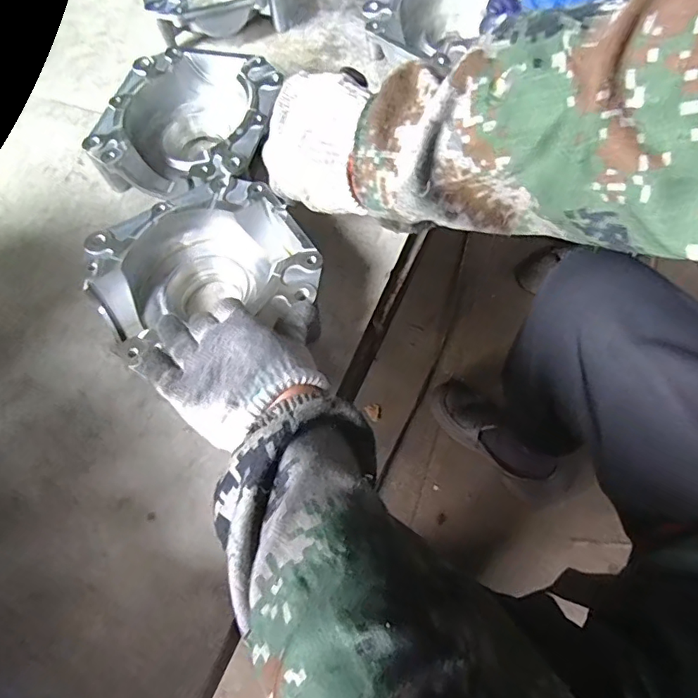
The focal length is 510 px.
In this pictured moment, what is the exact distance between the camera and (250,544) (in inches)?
10.47

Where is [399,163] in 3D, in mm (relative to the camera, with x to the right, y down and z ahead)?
(30, -112, 307)

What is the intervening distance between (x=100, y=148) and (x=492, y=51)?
404 millimetres

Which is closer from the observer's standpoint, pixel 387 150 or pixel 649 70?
pixel 649 70

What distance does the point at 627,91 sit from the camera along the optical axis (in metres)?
0.248

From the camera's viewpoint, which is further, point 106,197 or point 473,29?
point 473,29

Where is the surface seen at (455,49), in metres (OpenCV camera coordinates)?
(0.114, -0.321, 0.547)

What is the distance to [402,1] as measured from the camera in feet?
1.950

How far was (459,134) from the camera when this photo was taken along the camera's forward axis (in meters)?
0.293

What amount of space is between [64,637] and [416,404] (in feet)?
2.105

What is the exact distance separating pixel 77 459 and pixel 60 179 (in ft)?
1.132

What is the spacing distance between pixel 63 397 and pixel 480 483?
0.622 meters

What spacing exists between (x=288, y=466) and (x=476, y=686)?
0.131 metres

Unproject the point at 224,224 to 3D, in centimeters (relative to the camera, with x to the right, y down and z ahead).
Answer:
(-11.8, -11.8, 48.5)

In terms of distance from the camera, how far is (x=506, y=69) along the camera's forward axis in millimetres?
277

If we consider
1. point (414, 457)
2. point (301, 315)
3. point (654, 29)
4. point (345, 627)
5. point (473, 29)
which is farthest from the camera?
point (414, 457)

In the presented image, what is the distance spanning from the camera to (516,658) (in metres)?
0.248

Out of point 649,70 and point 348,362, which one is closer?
point 649,70

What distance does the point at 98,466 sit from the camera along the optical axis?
16.28 inches

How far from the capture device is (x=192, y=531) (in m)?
0.387

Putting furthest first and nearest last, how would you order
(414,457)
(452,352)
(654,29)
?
1. (452,352)
2. (414,457)
3. (654,29)

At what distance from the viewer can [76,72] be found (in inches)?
26.35

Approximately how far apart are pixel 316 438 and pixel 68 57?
0.694 metres
